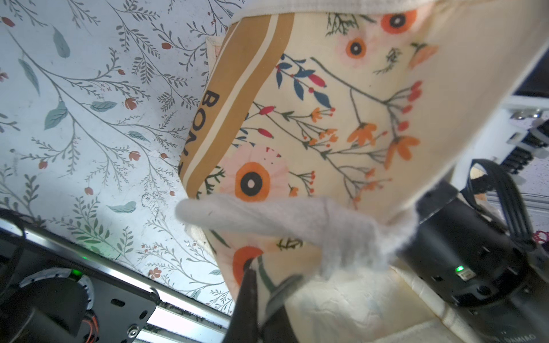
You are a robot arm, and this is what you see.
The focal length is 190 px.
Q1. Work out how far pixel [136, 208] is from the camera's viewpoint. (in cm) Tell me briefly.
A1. Judging by eye, pixel [136, 208] is 23.4 cm from the camera.

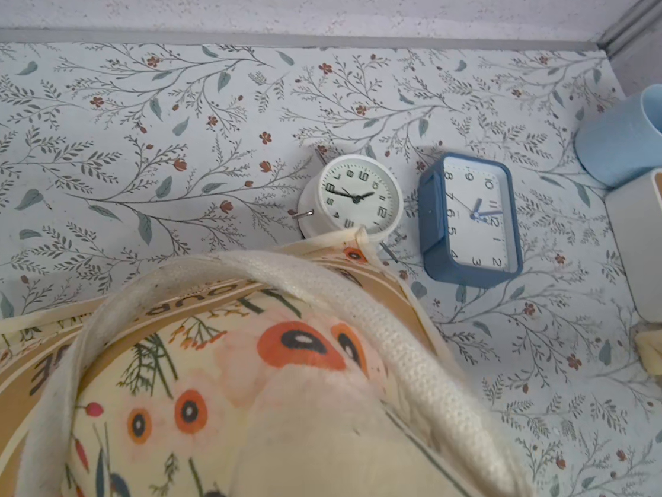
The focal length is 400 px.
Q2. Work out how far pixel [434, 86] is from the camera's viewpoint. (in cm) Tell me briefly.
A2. Judging by eye, pixel [434, 86] is 62.3 cm from the camera.

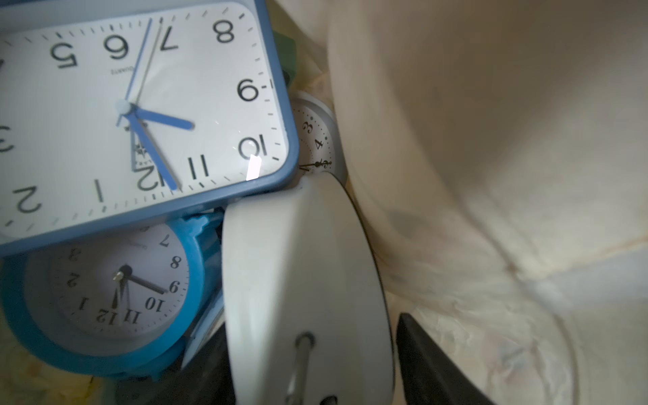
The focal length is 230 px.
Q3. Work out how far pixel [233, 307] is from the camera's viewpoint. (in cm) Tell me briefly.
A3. Judging by eye, pixel [233, 307] is 6.7 cm from the camera.

